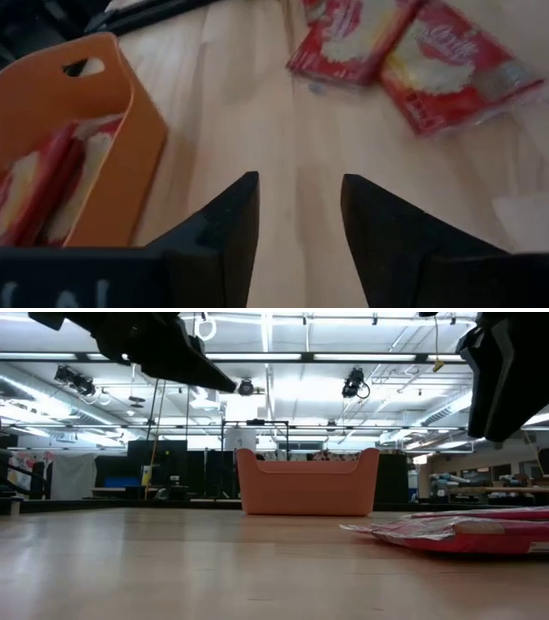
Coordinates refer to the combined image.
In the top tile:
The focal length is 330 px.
### How far away from the viewer does the orange tub seen at (33,100) sit?
The orange tub seen at (33,100) sits about 378 millimetres away.

### can u tell if the orange tub seen at (33,100) is left or right of gripper
I'd say left.

